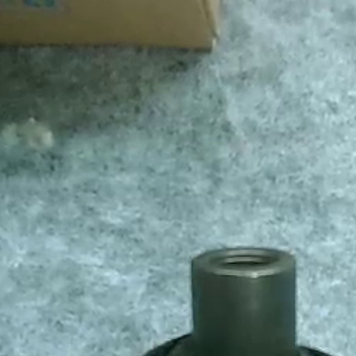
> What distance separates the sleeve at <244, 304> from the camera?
It's roughly 10.5 cm from the lens.
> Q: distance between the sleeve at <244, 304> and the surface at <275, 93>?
roughly 8.0 cm
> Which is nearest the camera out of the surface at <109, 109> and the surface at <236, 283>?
The surface at <236, 283> is closer.
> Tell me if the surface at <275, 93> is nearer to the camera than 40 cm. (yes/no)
Yes.
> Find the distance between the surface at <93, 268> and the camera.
It's about 16.7 cm away.
